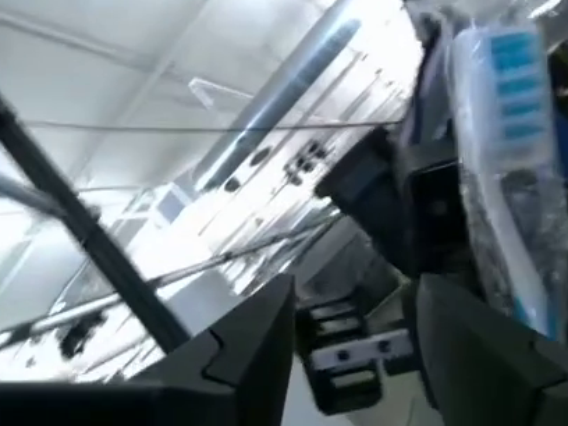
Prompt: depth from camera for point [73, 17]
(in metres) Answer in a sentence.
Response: It's 2.34 metres away.

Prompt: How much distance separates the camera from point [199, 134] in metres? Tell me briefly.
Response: Looks like 3.98 metres.

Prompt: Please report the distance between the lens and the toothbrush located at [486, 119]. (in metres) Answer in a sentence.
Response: The camera is 0.11 metres from the toothbrush located at [486, 119].

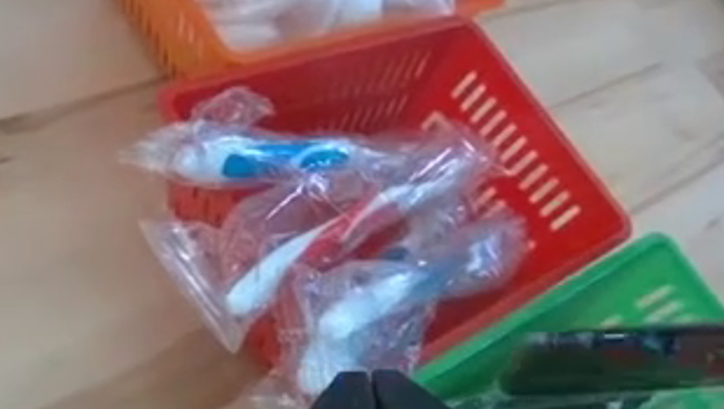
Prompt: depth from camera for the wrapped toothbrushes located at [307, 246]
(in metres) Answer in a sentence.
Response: It's 0.21 metres away.

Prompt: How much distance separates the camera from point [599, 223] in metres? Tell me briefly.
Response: Looks like 0.31 metres.

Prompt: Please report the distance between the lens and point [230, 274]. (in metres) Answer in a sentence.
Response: The camera is 0.18 metres from point [230, 274].

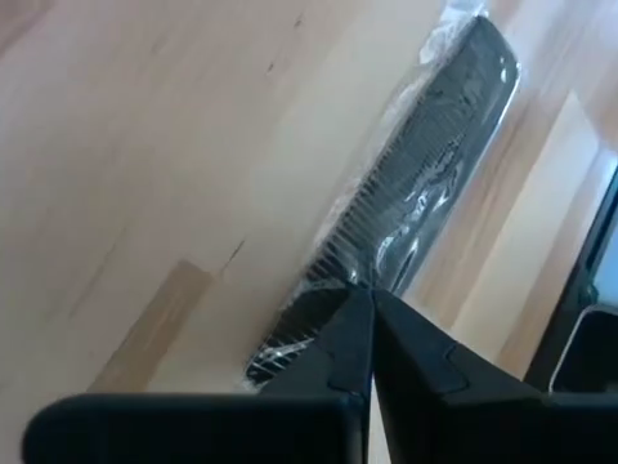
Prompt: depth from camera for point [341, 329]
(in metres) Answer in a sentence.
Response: It's 0.08 metres away.

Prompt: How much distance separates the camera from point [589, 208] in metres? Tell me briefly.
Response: Looks like 0.18 metres.

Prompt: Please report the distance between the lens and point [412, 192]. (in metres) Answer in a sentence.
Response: The camera is 0.12 metres from point [412, 192].

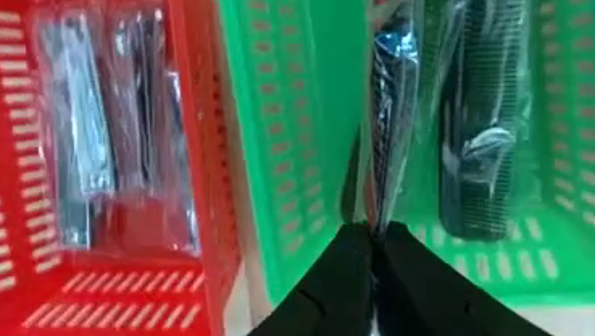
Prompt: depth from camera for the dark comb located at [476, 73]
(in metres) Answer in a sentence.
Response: It's 0.18 metres away.

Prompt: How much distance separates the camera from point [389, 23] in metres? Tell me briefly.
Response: Looks like 0.10 metres.

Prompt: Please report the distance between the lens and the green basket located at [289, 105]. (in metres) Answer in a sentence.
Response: The camera is 0.19 metres from the green basket located at [289, 105].

